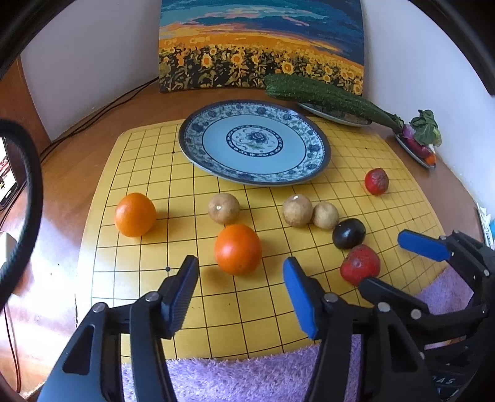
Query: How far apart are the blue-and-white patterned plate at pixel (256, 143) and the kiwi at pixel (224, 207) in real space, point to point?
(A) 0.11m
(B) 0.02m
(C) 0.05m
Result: (A) 0.11m
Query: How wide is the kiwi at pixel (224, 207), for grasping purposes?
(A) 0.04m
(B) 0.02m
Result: (B) 0.02m
